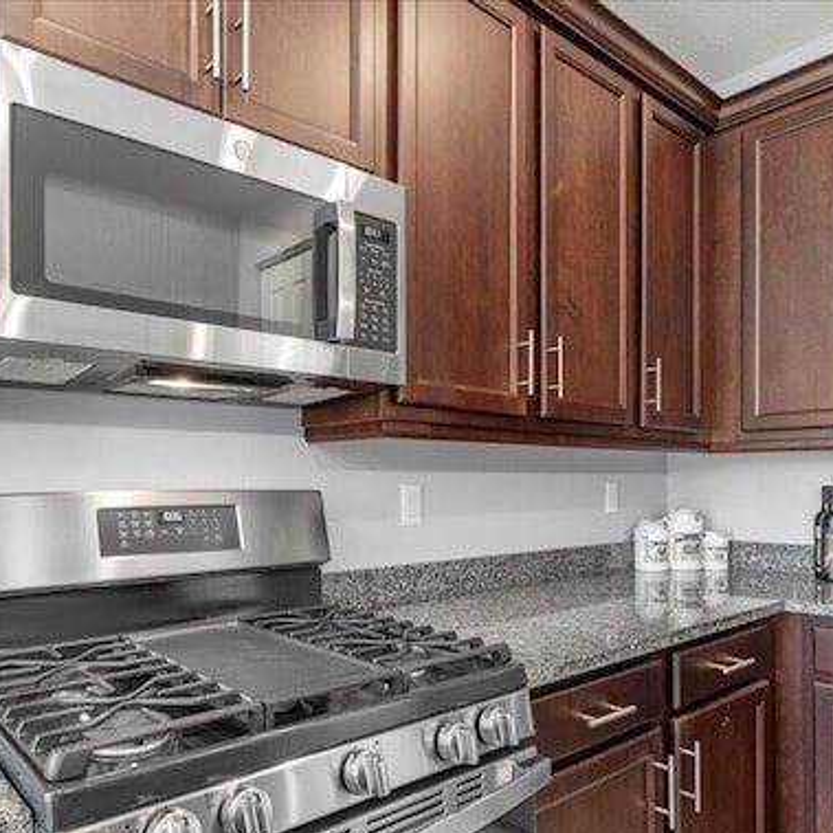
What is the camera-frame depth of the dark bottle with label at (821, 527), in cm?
243.8
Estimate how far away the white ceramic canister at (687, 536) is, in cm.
257.4
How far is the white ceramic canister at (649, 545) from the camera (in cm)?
256.2
